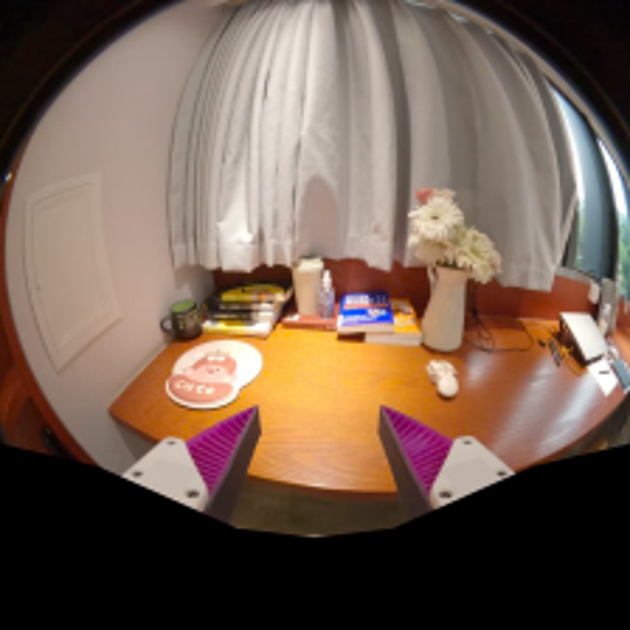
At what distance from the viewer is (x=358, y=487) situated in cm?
28.4

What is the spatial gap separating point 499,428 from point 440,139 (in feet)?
2.239

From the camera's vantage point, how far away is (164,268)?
0.593 metres

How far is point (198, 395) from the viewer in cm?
43.9

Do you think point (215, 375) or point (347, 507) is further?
point (347, 507)

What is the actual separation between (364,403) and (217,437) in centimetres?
37.5

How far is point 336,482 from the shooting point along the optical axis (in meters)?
0.295

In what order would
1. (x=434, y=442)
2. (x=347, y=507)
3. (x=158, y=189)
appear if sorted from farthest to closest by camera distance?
(x=347, y=507) > (x=158, y=189) > (x=434, y=442)

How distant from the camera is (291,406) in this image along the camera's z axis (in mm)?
440

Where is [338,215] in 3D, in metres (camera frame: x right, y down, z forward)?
(0.062, -0.265, 0.621)

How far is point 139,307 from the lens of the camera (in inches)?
20.12

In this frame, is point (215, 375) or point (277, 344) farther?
point (277, 344)

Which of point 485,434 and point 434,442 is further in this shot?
point 485,434

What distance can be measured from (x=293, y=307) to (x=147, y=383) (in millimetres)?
483

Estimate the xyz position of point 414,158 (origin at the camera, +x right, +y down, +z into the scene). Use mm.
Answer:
(252, -394, 494)

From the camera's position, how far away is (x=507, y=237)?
489 millimetres

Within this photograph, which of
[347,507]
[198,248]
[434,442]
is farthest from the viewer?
[347,507]

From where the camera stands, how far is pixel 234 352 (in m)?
0.591

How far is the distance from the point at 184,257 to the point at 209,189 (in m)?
0.228

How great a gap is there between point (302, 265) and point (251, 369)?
0.299 meters

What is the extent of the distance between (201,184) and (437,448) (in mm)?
716

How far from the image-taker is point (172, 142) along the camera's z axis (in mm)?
476

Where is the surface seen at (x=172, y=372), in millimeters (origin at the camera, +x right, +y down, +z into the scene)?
(-346, 142, 514)
